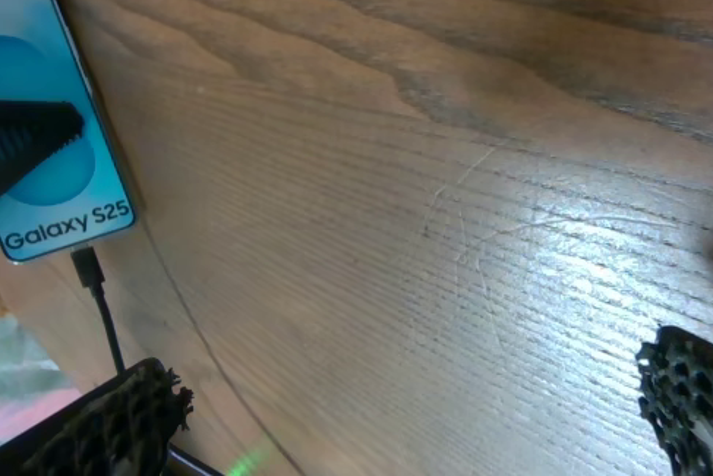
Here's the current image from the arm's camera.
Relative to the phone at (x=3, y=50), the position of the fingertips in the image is lower.
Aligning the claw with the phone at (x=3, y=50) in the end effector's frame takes 20.9 centimetres left and 4.4 centimetres up.
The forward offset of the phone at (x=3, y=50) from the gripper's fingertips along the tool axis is 19.0 centimetres.
